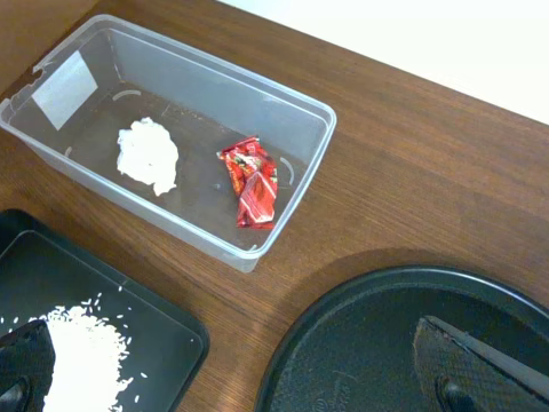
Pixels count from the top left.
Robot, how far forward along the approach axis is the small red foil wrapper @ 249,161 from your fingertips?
approximately 336mm
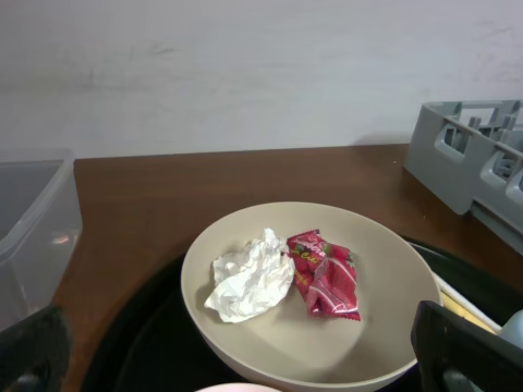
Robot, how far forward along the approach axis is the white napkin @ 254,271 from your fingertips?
approximately 160mm
